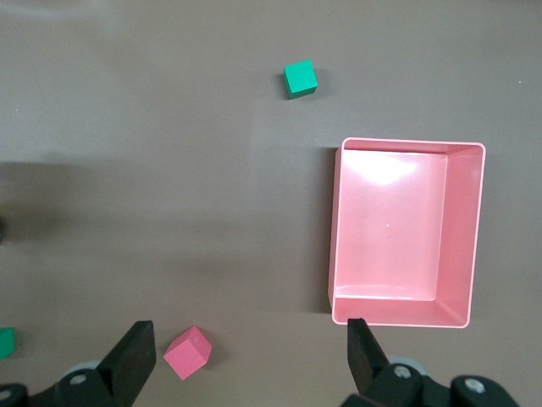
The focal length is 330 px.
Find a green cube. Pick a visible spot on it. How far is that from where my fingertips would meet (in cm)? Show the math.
Where the fingertips would meet: pixel (251, 324), depth: about 16.4 cm
Green cube: pixel (300, 78), depth: about 57.9 cm
Ahead = object depth - fingertip depth = 57.9 - 16.4 = 41.5 cm
Right of the fingertips: about 5.9 cm
Down from the fingertips: about -28.3 cm
Total distance = sqrt(ahead^2 + right^2 + down^2) = sqrt(41.5^2 + 5.9^2 + (-28.3)^2) = 50.6 cm
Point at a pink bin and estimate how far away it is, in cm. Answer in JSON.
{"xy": [407, 195], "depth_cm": 64.6}
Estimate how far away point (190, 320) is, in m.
0.671
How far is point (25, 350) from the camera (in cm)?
67.8
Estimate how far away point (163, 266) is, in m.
0.660
